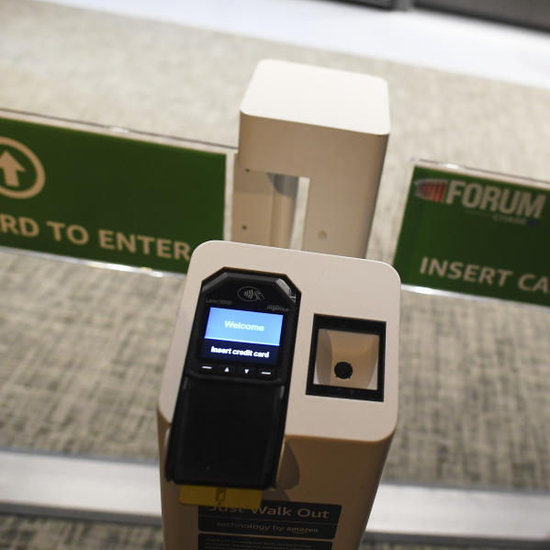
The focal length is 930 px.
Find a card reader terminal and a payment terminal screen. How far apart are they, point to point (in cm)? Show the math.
Card reader terminal: at (234, 382), depth ≈ 69.0 cm
Payment terminal screen: at (242, 336), depth ≈ 70.9 cm
Gap in the image plane ≈ 3.3 cm
Depth gap = 70.9 − 69.0 = 1.9 cm
Distance = √(gap in the image plane² + depth gap²) = √(3.3² + 1.9²) = 3.8 cm
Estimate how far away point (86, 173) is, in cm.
91.2
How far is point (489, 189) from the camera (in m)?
0.94
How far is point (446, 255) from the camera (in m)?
0.99
